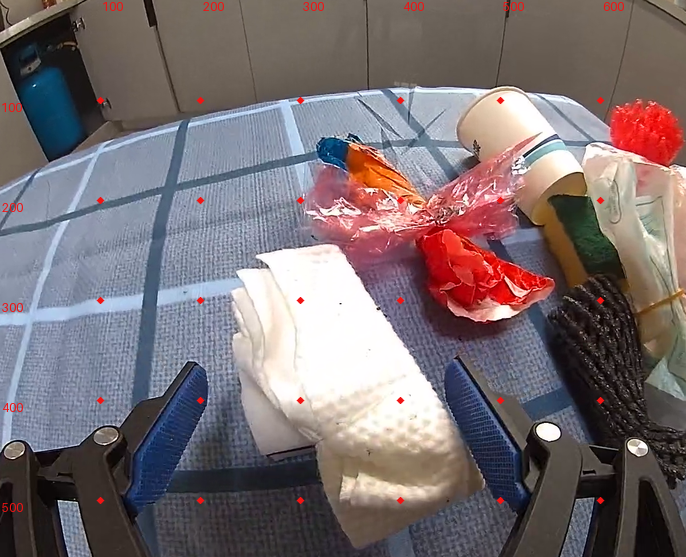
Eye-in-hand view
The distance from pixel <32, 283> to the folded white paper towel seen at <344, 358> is 24.9 cm.
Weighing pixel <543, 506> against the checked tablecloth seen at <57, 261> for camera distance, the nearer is pixel <543, 506>.
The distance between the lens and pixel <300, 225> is 21.4 cm.
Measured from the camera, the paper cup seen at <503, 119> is 20.5 cm away.
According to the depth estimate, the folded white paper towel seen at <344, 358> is 10.7 cm from the camera.
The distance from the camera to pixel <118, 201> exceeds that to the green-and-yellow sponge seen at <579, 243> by 7.2 cm.
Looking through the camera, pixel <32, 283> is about 19.0 cm away.
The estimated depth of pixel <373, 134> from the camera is 27.6 cm.
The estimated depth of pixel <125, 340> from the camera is 16.7 cm.
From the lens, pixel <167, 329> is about 17.2 cm away.
